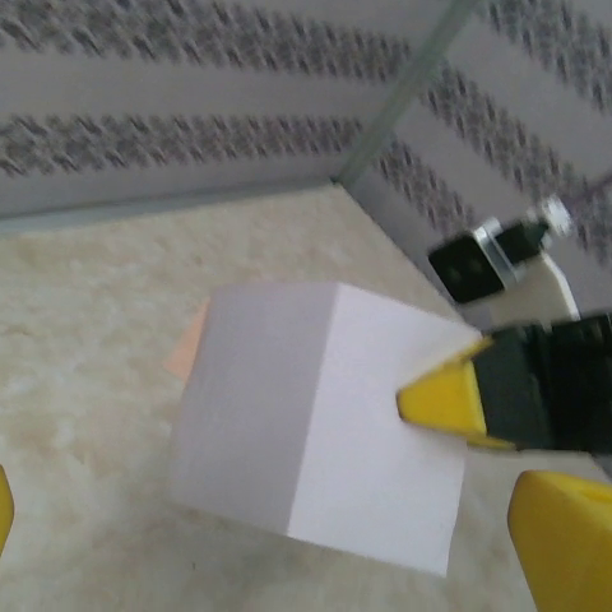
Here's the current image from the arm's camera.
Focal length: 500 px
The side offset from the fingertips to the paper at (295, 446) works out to 16 mm to the right.
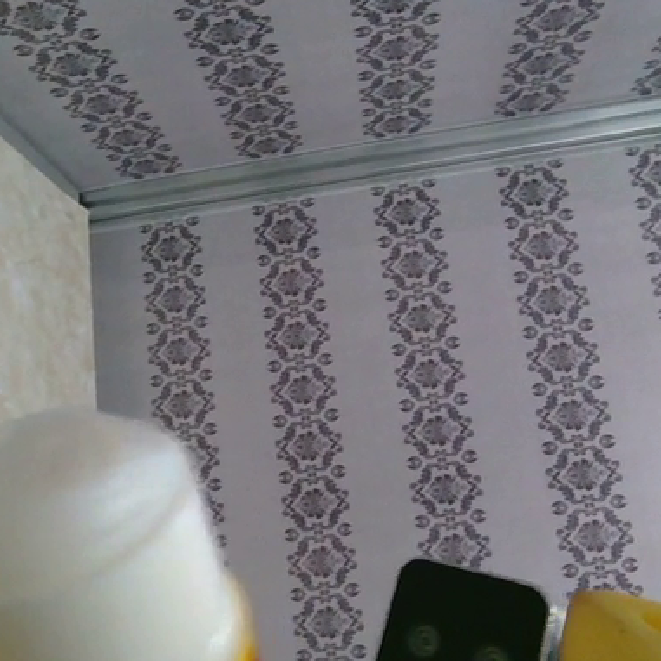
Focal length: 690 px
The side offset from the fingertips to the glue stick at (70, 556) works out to 17 mm to the left.
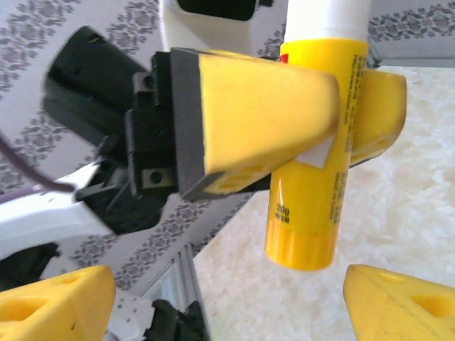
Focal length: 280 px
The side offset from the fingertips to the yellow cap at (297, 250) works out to 22 mm to the right.
